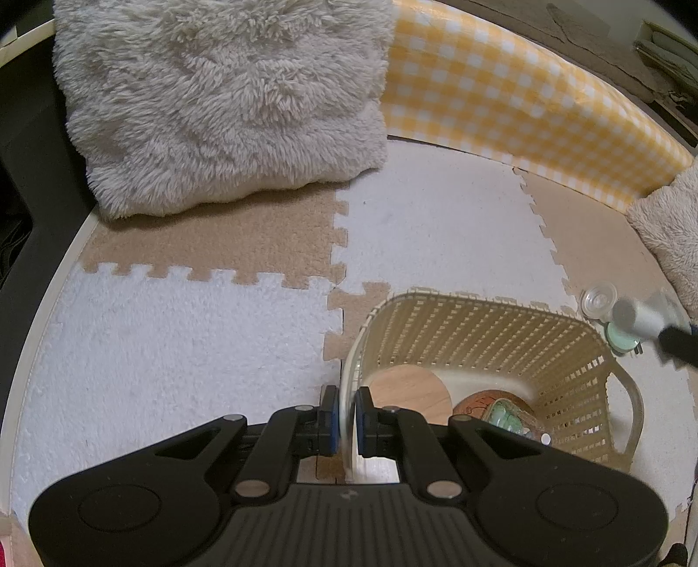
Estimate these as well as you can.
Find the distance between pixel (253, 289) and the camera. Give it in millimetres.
Maybe 283 mm.
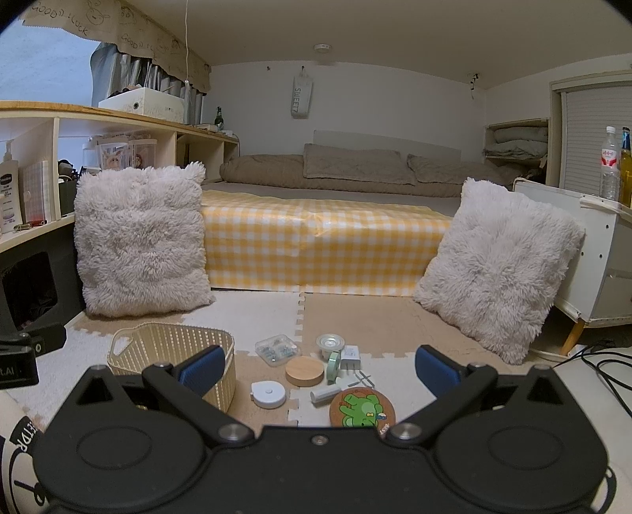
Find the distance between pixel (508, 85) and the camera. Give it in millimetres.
Maybe 1554 mm.
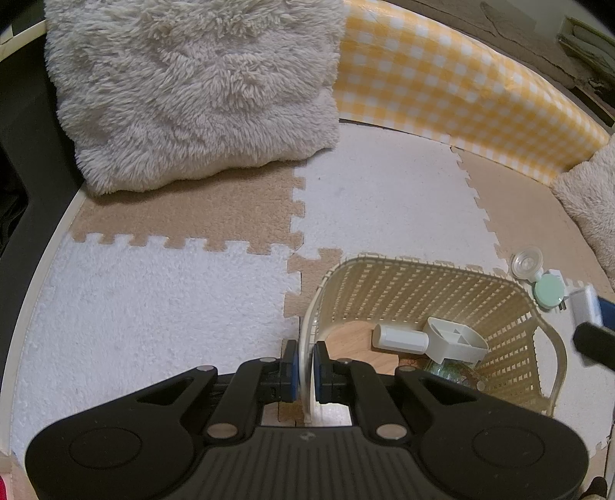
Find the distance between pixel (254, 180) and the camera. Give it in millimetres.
Maybe 344 mm.
